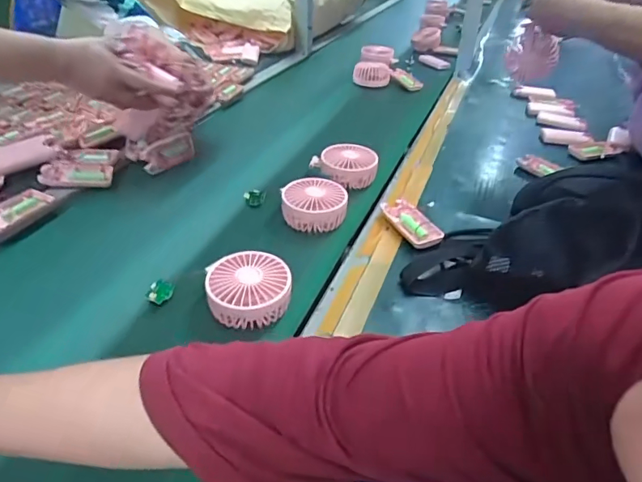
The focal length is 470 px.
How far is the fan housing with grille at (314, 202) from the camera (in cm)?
64.1
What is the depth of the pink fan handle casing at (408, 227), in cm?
62.3
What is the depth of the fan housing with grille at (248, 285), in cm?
50.1
